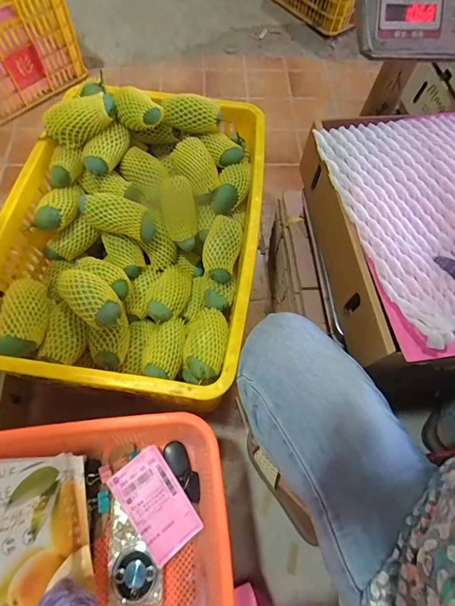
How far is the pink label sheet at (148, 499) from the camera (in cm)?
49.7
